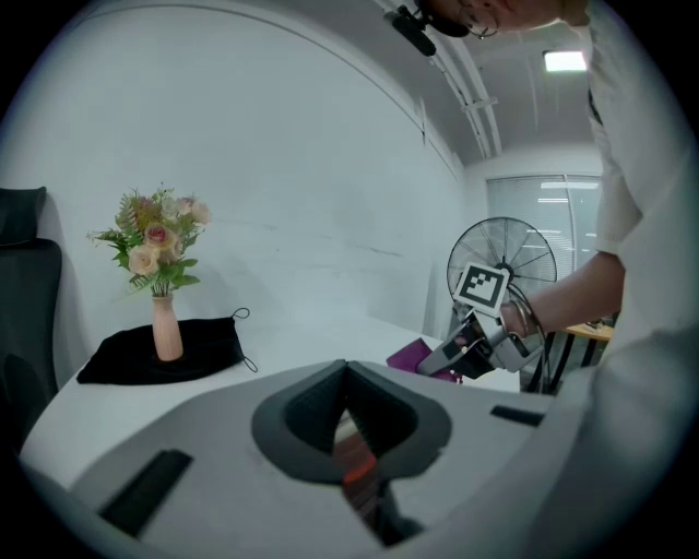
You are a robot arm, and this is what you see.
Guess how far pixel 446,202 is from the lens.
approximately 1272 millimetres
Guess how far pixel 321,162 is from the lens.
approximately 520 millimetres
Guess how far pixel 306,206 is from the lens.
approximately 510 millimetres
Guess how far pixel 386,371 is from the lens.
approximately 88 millimetres
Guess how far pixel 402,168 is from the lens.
approximately 825 millimetres
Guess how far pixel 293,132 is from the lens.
approximately 437 millimetres
